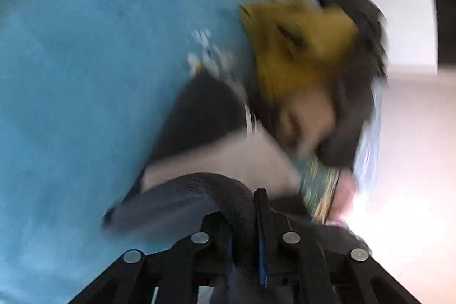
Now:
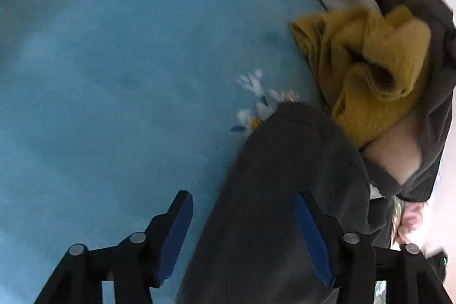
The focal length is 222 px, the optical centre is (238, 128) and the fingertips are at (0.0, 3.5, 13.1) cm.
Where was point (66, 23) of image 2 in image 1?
out of view
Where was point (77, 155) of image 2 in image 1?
[75, 52]
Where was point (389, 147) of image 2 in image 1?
[306, 101]
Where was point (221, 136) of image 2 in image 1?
[175, 67]
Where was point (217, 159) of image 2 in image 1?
[169, 82]
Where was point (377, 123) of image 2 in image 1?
[295, 81]
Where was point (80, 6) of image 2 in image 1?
out of view
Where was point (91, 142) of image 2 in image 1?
[87, 46]
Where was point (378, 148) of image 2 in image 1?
[297, 100]
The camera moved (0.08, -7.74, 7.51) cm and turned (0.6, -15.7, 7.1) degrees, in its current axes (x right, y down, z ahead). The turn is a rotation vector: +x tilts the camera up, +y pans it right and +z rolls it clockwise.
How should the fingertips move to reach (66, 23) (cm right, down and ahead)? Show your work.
Match in image 1: out of view, so can't triangulate
Depth: about 13.5 cm
Right of the camera: about -15.3 cm
Down from the camera: about -9.3 cm
From the fingertips = (right, down, depth) - fingertips = (-15.3, -9.3, 13.5) - (0.0, 3.5, 13.1) = (-15.3, -12.8, 0.4) cm
Would the fingertips close on that exact spot? no
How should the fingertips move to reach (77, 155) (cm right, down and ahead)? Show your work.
Match in image 1: (75, 52)
Lens distortion: too large to triangulate
Depth: about 14.1 cm
Right of the camera: about -12.8 cm
Down from the camera: about 2.1 cm
From the fingertips = (right, down, depth) - fingertips = (-12.8, 2.1, 14.1) - (0.0, 3.5, 13.1) = (-12.8, -1.4, 1.0) cm
Would the fingertips close on that exact spot? no
